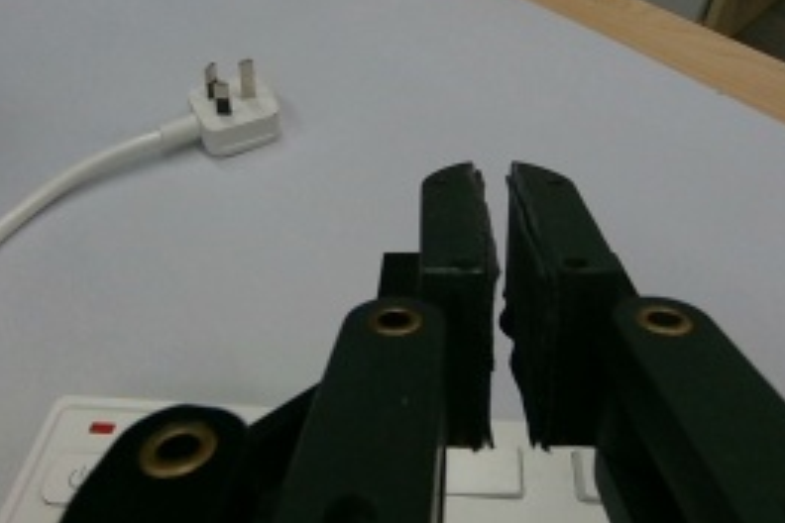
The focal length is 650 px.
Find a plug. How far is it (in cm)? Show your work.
Pixel: (233, 105)
Opposite edges: (197, 117), (271, 92)
Apparent size = √((271 - 197)² + (117 - 92)²) = 78 px
Actual size ≈ 3.5 cm
Depth = focal length × actual size / apparent size = 650 × 3.5 / 78 = 29.2 cm
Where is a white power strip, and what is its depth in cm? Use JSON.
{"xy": [518, 488], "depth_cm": 17.2}
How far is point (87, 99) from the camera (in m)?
0.32
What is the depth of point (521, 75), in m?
0.35
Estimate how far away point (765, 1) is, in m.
1.60
